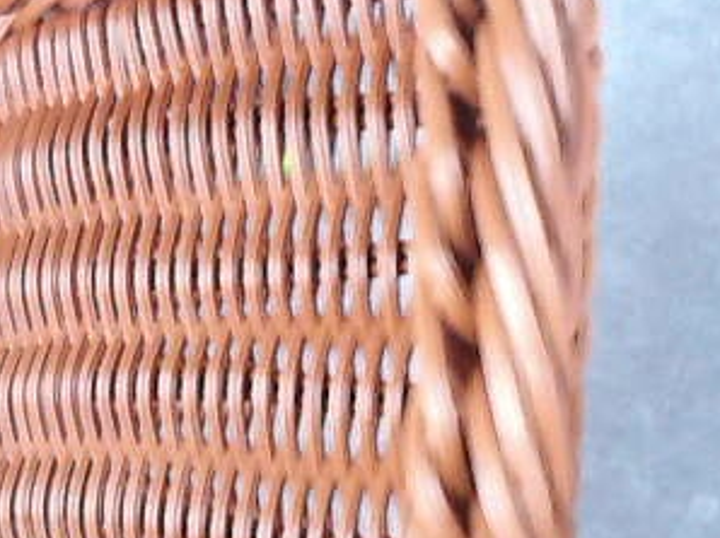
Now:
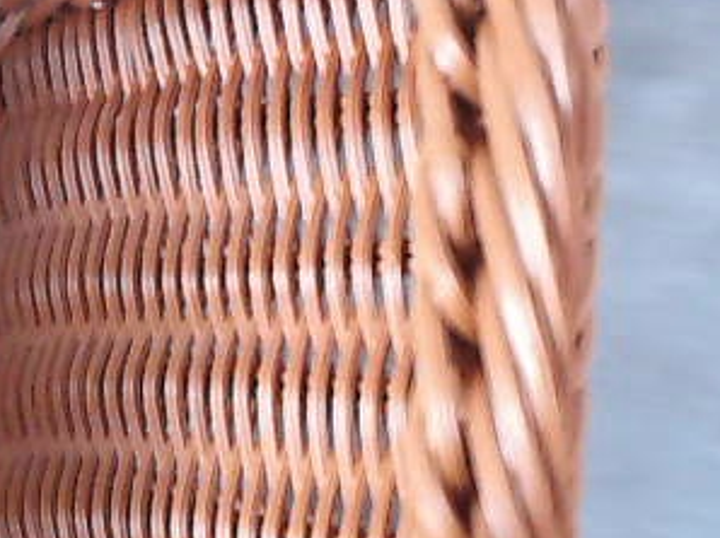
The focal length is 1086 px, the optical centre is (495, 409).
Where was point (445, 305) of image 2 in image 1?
moved
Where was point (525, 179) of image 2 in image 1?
moved
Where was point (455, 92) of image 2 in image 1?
moved
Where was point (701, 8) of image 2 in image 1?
hidden
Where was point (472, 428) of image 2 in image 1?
moved
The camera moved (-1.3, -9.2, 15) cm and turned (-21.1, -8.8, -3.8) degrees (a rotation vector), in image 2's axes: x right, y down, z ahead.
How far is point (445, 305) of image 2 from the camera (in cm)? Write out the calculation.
Same point in image 1: it moved, so can't triangulate
Estimated depth ≈ 9.0 cm
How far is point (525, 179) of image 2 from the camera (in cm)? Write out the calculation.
Same point in image 1: it moved, so can't triangulate
Estimated depth ≈ 8.8 cm
